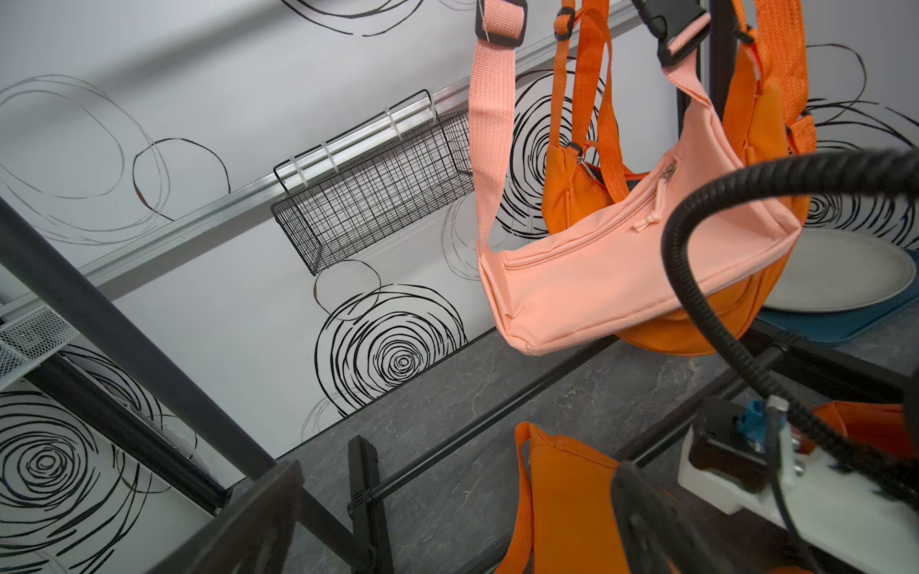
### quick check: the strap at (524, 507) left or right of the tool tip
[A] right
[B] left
A

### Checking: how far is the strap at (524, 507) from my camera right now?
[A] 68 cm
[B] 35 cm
B

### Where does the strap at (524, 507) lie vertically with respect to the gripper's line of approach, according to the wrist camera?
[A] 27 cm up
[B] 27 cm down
B

